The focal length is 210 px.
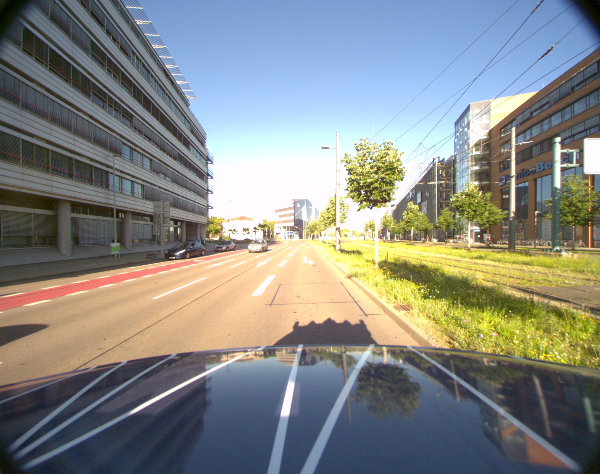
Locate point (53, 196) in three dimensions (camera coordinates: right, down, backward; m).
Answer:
(-15.87, -2.77, -13.52)

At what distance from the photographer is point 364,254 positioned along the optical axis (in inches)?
648

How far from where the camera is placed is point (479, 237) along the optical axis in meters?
47.9

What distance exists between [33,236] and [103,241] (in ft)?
17.0

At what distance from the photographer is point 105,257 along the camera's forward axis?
693 inches

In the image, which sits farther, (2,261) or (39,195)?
(39,195)

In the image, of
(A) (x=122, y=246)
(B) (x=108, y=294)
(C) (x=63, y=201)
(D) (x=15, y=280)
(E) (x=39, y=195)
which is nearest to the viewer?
(B) (x=108, y=294)

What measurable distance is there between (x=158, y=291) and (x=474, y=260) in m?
19.1

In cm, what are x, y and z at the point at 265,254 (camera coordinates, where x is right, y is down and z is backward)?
(-364, 152, -2161)

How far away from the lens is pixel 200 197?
123ft

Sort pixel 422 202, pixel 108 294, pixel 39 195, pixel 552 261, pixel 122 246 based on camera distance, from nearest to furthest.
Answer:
1. pixel 108 294
2. pixel 552 261
3. pixel 39 195
4. pixel 122 246
5. pixel 422 202

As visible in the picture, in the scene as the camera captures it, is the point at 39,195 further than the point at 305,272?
Yes

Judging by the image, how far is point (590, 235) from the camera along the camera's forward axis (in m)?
25.7

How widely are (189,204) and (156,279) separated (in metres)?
27.0

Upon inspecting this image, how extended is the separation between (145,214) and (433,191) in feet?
225

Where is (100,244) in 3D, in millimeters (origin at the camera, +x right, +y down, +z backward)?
(-17230, 473, -18079)

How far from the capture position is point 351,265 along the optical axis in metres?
10.7

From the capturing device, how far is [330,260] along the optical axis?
1319 centimetres

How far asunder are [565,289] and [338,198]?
11988 mm

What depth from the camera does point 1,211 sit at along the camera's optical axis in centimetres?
1175

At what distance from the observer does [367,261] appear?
12444mm

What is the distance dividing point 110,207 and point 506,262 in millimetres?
29582

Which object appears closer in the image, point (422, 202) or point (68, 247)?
point (68, 247)
